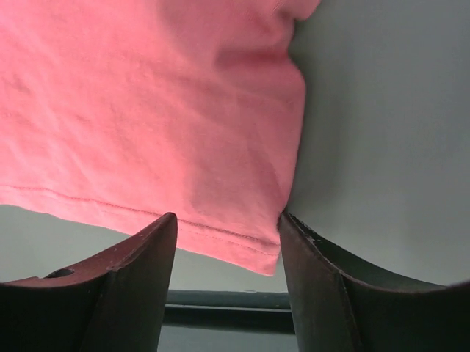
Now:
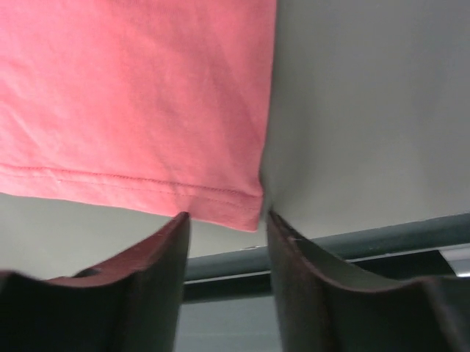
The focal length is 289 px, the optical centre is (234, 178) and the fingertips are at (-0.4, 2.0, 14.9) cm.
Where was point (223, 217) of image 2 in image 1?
[244, 260]
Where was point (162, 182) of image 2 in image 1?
[192, 224]
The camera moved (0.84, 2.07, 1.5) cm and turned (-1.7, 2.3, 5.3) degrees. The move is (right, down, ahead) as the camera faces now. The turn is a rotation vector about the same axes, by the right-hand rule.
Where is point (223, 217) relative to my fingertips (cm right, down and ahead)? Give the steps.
In image 1: (244, 260)
Lens distortion: small
Corrected for the turn = (244, 260) rotated by (1.7, -2.3, -5.3) degrees = (239, 250)
Shift in y = 250 - 217 = 33 px
Pixels from centre = 250 - 178 = 72 px
Depth = (focal length * move down - pixels from centre * move ahead) / shift = (289 * 2.07 - 72 * 1.5) / 33 = (598.23 - 108) / 33 = 490.23 / 33 = 14.9 cm
Right of the camera = (x - centre x) * depth / focal length = (223 - 234) * 14.9 / 289 = -0.6 cm
Down from the camera = (y - centre y) * depth / focal length = (217 - 178) * 14.9 / 289 = 2.0 cm
From the fingertips = (right, down, depth) - fingertips = (-0.6, 2.0, 14.9) - (-0.4, 2.0, 14.9) = (-0.2, 0.0, 0.0) cm
Is that point where the fingertips would close? yes
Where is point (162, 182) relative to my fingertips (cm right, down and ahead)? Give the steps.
In image 1: (192, 224)
Lens distortion: small
Corrected for the turn = (192, 224) rotated by (1.7, -2.3, -5.3) degrees = (184, 220)
Shift in y = 220 - 182 = 38 px
Pixels from centre = 220 - 178 = 42 px
Depth = (focal length * move down - pixels from centre * move ahead) / shift = (289 * 2.07 - 42 * 1.5) / 38 = (598.23 - 63) / 38 = 535.23 / 38 = 14.1 cm
Right of the camera = (x - centre x) * depth / focal length = (162 - 234) * 14.1 / 289 = -3.5 cm
Down from the camera = (y - centre y) * depth / focal length = (182 - 178) * 14.1 / 289 = 0.2 cm
From the fingertips = (right, down, depth) - fingertips = (-3.5, 0.2, 14.1) - (-0.4, 2.0, 14.9) = (-3.1, -1.8, -0.8) cm
Is that point where the fingertips would close? maybe
